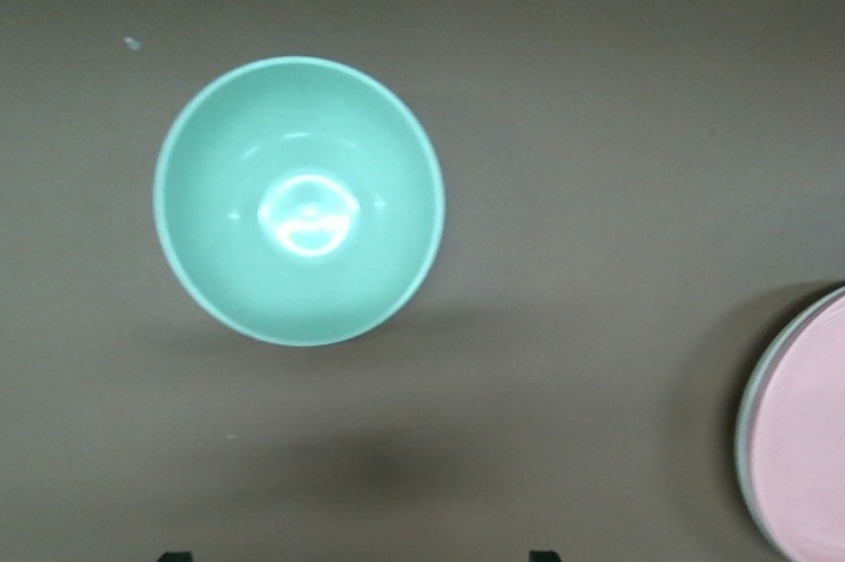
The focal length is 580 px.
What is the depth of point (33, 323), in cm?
32.1
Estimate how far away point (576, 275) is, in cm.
34.1
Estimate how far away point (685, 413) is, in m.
0.359
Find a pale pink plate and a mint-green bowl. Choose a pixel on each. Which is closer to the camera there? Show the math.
Pale pink plate: pixel (820, 439), depth: about 35.7 cm
Mint-green bowl: pixel (301, 201), depth: about 31.3 cm
Depths: 31.3 < 35.7
Closer to the camera: mint-green bowl
